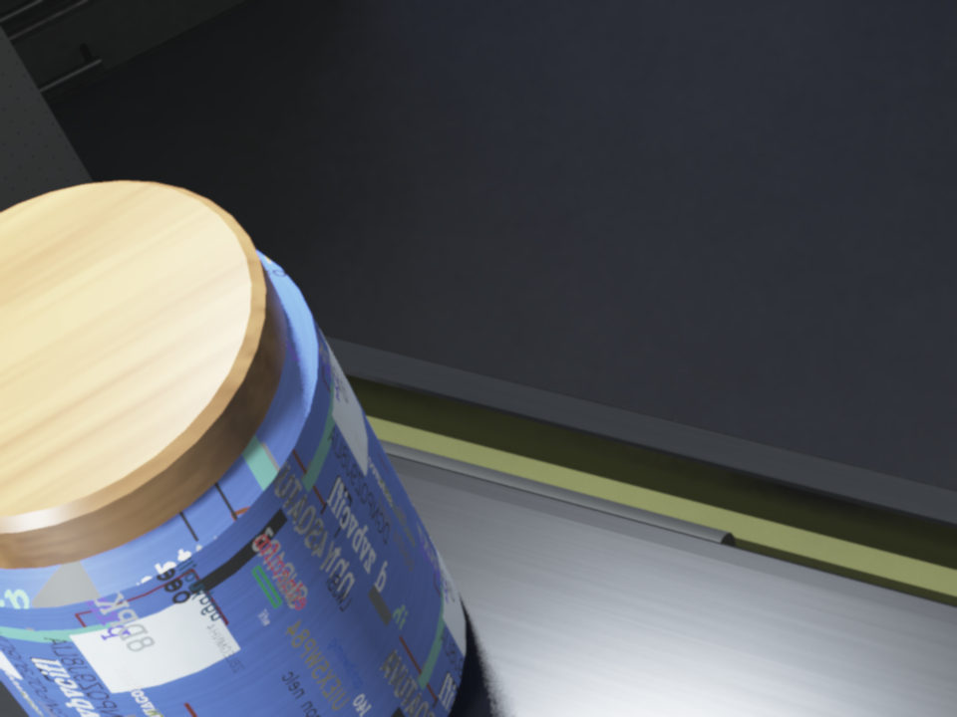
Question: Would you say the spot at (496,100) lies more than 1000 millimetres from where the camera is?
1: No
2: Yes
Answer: 2: Yes

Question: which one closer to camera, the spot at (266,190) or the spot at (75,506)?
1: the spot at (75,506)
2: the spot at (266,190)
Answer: 1: the spot at (75,506)

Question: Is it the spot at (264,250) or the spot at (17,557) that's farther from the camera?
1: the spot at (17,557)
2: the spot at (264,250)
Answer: 2: the spot at (264,250)

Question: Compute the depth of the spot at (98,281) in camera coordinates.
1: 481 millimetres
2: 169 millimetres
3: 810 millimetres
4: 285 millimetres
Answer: 1: 481 millimetres

